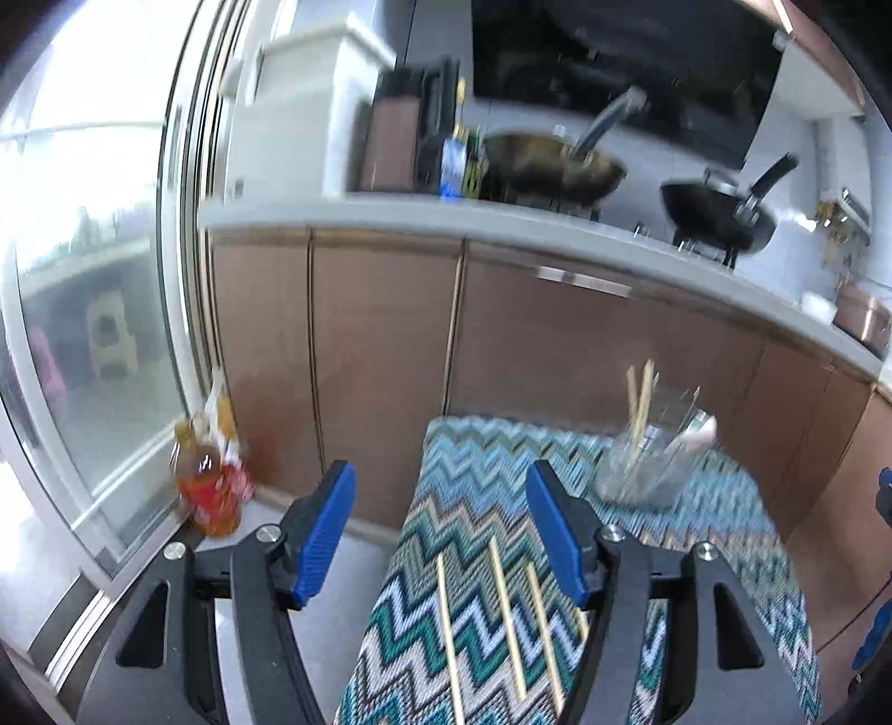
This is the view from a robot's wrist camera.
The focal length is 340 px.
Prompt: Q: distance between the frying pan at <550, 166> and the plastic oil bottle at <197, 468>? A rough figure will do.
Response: 1001 millimeters.

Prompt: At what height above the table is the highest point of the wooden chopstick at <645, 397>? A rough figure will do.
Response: 179 millimeters.

